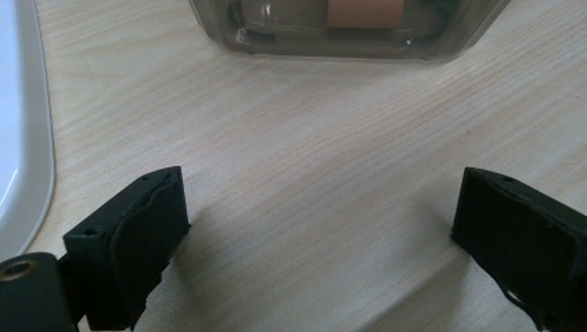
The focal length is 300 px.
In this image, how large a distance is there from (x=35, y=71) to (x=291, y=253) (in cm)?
13.5

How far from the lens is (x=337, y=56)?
0.14 metres

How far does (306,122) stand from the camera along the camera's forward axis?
121 millimetres

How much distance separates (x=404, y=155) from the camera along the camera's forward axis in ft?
0.37

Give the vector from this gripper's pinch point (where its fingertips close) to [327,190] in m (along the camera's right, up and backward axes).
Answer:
(0.003, -0.001, 0.005)

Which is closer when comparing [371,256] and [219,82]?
[371,256]

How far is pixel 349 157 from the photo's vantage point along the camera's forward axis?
114 mm

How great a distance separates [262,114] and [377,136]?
1.84 inches

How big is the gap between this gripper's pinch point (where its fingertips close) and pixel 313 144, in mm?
16

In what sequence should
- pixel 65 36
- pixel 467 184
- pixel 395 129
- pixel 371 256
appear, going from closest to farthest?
pixel 467 184 < pixel 371 256 < pixel 395 129 < pixel 65 36

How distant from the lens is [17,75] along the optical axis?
12.3 cm

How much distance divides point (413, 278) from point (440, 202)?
0.095 ft

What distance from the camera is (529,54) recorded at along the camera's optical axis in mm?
136

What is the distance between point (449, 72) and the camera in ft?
0.43

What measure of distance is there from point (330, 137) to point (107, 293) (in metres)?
0.09

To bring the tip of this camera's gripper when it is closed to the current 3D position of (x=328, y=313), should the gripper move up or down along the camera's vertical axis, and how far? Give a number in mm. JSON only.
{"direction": "down", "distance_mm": 37}

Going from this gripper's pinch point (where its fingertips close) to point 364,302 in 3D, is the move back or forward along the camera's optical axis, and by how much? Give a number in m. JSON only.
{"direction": "back", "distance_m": 0.021}

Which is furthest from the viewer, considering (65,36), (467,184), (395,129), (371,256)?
(65,36)

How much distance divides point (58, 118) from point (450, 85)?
0.17m

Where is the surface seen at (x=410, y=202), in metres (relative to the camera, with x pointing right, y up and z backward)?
(0.041, -0.013, -0.106)

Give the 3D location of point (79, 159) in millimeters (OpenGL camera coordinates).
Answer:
(-82, 3, -115)

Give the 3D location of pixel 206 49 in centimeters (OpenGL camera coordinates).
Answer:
(-4.0, 5.4, -13.9)

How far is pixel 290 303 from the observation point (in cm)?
9.3

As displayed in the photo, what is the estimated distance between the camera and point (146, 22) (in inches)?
5.79

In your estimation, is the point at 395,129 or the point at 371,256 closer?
the point at 371,256

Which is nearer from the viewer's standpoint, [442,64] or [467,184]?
[467,184]

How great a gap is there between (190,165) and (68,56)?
3.39 inches
